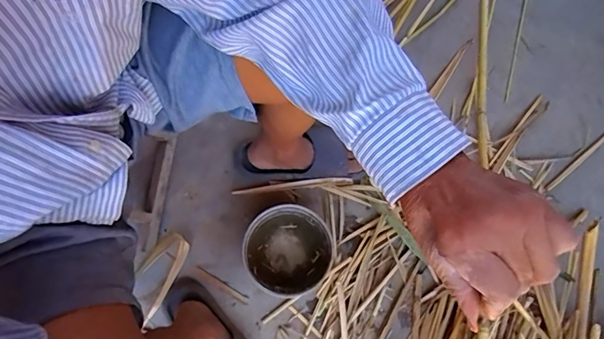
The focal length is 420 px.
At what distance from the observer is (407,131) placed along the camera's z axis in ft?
1.022

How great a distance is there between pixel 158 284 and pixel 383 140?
24.40 inches

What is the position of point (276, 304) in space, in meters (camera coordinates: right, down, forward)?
(-0.049, 0.256, 0.791)

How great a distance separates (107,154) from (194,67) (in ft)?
0.498

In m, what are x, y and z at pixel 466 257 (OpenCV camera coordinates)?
(0.103, 0.055, 0.260)

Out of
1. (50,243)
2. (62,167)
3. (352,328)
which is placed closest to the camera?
(62,167)

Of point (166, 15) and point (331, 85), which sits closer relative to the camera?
point (331, 85)

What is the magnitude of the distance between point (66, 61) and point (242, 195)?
1.785 ft

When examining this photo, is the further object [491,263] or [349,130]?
[349,130]

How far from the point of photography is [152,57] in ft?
1.501

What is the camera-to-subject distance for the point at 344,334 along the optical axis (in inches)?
30.06

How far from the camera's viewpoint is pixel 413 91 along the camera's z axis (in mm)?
318

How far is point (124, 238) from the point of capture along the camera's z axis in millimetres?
510

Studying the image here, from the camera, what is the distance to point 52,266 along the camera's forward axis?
408 mm

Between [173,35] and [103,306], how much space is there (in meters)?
0.283

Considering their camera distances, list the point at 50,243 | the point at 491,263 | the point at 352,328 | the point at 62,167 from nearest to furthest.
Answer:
the point at 491,263, the point at 62,167, the point at 50,243, the point at 352,328

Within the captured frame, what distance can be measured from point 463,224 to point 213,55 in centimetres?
30.3

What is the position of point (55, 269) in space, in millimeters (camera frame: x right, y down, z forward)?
(-241, 98, 407)

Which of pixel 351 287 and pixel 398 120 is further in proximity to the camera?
pixel 351 287

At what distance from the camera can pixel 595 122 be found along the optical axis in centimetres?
88.5

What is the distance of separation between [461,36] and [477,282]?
84.3 centimetres

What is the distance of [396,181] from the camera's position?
31.2 cm

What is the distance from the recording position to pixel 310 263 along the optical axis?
2.555 ft
